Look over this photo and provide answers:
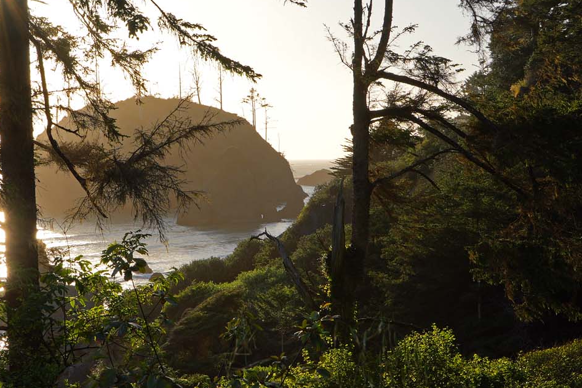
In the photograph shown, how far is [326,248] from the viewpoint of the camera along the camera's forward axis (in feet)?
65.5

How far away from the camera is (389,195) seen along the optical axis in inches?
536

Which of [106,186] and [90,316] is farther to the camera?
[106,186]

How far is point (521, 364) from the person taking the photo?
1249 centimetres

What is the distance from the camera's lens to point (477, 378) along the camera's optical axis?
30.8ft

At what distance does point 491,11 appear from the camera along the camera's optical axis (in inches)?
528

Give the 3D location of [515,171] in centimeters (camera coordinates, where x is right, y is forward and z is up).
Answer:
(410, 1342, 43)

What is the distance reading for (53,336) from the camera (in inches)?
221

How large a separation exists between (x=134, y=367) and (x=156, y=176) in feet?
20.0

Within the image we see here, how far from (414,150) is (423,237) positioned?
3.50 meters

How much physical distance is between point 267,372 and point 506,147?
30.2 feet

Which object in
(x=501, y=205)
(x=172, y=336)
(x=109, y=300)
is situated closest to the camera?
(x=109, y=300)

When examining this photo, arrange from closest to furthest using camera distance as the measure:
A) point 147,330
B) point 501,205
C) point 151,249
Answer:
1. point 147,330
2. point 501,205
3. point 151,249

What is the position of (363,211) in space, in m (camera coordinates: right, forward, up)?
(1.26, 12.65, -0.32)

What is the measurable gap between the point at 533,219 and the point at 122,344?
9.46 metres

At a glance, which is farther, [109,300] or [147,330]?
[109,300]

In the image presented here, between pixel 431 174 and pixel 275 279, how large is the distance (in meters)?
8.07

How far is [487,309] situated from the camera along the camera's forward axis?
2047 centimetres

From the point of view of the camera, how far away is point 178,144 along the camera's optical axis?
10.2 metres

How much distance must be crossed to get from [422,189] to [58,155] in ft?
54.3

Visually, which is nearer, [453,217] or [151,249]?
[453,217]

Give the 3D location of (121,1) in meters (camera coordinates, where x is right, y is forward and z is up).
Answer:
(-2.06, 7.71, 2.34)

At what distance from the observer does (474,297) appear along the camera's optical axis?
2021 centimetres
